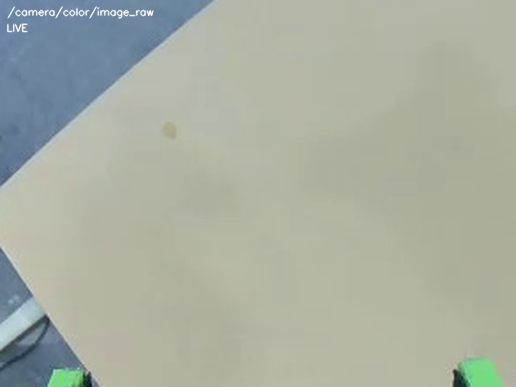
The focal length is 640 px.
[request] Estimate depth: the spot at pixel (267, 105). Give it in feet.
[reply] 2.5
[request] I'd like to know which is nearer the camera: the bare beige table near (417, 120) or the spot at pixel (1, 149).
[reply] bare beige table near (417, 120)
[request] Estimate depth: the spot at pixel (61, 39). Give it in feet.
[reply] 6.2
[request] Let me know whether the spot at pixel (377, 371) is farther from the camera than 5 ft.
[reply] nope
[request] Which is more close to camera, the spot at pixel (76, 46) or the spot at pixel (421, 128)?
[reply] spot at pixel (421, 128)
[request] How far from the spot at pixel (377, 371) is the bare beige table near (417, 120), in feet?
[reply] 1.0
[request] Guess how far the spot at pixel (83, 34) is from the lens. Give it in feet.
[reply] 6.1
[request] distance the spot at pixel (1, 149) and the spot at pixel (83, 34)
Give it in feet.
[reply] 1.4
